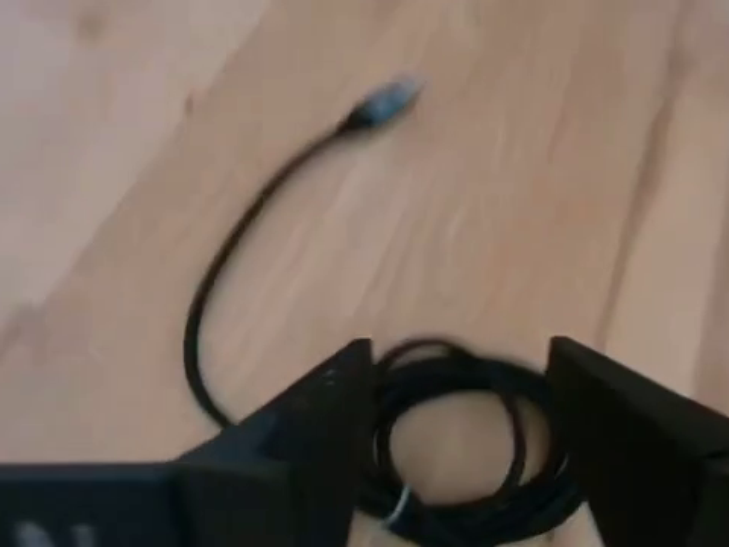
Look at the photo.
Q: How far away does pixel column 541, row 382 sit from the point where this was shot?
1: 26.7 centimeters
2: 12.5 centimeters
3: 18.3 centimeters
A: 3
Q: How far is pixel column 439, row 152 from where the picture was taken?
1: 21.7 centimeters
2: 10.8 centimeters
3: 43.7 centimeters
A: 1
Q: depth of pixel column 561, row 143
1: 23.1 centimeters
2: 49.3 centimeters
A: 1
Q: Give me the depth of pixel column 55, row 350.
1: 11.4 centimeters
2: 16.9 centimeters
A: 2
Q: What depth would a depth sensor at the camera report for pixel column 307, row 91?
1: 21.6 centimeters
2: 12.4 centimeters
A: 1
